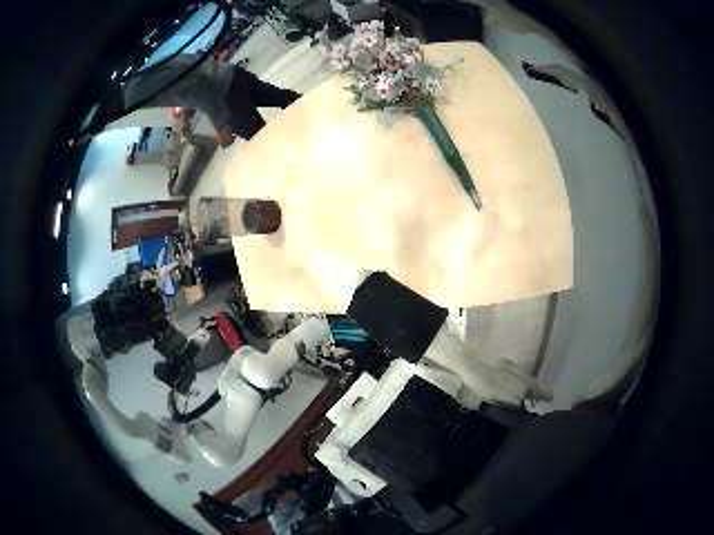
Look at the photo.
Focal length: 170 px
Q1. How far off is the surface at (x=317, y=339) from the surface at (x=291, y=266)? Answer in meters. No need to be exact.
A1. 0.28

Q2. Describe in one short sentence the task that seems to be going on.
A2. A robot seems to be arranging flowers, perhaps by putting the bouquet into the clear container.

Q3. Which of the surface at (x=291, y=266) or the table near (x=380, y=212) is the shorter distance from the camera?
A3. table near (x=380, y=212)

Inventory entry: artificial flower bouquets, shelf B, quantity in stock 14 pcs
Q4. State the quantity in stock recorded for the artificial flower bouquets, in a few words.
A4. 14 pcs

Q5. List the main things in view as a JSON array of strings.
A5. ["bouquet of flowers", "clear cylindrical container", "light wooden table", "white robot arm", "black and white gripper parts"]

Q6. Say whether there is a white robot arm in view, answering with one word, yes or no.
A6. Yes

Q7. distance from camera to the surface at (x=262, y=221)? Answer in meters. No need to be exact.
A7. 0.48

